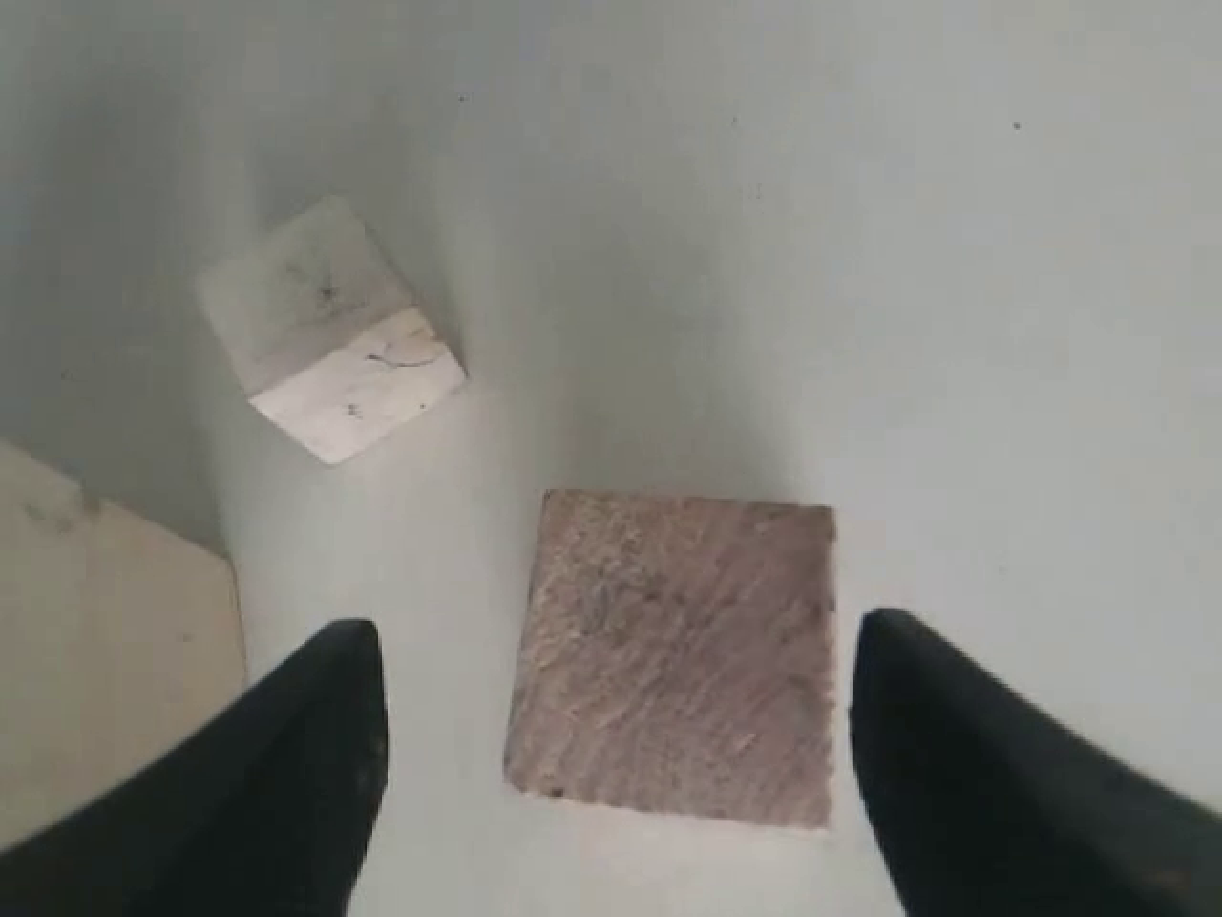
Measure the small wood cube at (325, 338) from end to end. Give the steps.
Actual span: about 5.2 cm
Endpoints: (261, 243), (388, 432)
Apparent span = sqrt((388 - 261)^2 + (432 - 243)^2) = 228 px
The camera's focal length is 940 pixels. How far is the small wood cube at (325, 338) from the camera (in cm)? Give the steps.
Depth = focal length * actual span / apparent span = 940 * 5.2 / 228 = 21.4 cm
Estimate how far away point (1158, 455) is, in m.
0.199
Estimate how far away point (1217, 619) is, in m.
0.183
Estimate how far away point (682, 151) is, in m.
0.258
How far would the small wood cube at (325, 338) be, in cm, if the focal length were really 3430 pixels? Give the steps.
Depth = focal length * actual span / apparent span = 3430 * 5.2 / 228 = 78.2 cm
